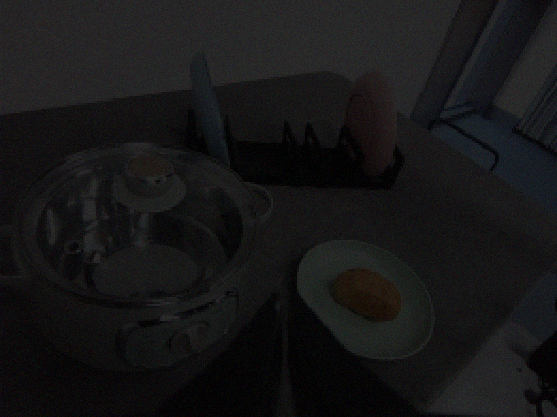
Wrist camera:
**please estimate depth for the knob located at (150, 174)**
15.1 inches.

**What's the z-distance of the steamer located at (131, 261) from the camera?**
20.2 inches.

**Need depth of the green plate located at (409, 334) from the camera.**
21.8 inches.

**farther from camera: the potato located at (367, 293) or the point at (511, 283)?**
The point at (511, 283).

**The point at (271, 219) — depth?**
26.4 inches.

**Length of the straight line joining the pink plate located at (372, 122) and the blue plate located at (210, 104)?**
11.2 inches.

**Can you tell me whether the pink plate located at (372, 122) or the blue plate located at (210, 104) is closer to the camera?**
The blue plate.

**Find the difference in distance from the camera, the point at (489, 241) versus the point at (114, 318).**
16.6 inches.

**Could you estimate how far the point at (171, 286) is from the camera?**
19.9 inches.

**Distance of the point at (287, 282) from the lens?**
22.8 inches.

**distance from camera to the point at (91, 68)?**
30.7 inches.

